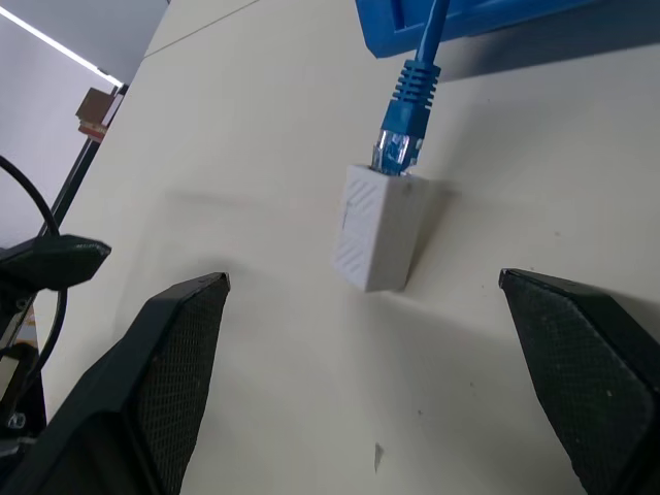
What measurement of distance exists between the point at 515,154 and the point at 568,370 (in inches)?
2.82

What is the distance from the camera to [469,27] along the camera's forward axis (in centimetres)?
11.9

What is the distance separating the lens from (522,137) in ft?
0.401

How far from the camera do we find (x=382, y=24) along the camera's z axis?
0.452 feet

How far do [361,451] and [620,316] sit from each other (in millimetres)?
87

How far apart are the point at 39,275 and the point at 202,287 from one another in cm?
15.3

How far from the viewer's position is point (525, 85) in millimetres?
127

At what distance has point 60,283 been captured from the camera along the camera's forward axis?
19.6 centimetres

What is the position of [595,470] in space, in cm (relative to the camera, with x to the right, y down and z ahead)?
(4.5, 3.7, 6.7)

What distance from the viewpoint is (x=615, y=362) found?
6.2 centimetres

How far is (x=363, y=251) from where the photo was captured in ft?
0.422

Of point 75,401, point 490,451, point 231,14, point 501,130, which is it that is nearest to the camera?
point 75,401

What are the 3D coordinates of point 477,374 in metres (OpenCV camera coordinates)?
(0.040, 0.034, 0.107)

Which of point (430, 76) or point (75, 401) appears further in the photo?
point (430, 76)

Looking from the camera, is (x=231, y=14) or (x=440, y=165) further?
(x=231, y=14)

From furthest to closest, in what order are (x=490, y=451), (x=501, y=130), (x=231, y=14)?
(x=231, y=14), (x=501, y=130), (x=490, y=451)

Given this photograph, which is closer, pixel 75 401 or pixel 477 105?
pixel 75 401

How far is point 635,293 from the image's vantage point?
0.092 meters

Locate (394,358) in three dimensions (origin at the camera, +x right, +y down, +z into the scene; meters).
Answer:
(0.022, 0.035, 0.129)

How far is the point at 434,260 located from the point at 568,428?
2.57 inches

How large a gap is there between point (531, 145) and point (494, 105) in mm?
22

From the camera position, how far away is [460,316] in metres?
0.118
